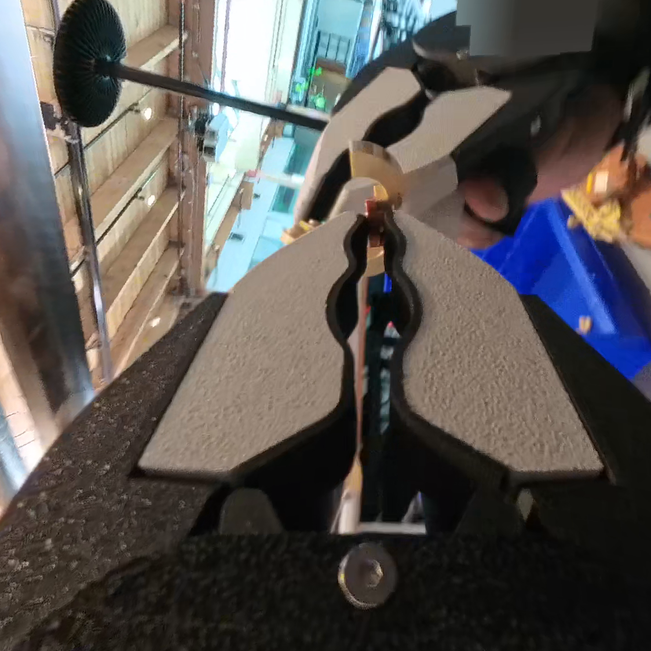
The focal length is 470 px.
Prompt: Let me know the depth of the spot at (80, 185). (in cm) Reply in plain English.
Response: It's about 397.7 cm away.

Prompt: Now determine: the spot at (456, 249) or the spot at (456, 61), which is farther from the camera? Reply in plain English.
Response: I think the spot at (456, 61).

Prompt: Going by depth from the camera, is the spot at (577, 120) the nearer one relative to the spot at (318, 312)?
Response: no

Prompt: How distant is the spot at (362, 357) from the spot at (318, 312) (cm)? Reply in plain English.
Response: Roughly 154.7 cm.

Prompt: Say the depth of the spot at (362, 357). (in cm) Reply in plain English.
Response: Roughly 162.9 cm.

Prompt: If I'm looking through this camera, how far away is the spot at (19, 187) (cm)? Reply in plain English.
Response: Roughly 239.1 cm from the viewpoint.

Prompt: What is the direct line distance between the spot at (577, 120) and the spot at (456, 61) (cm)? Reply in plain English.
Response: roughly 6.7 cm

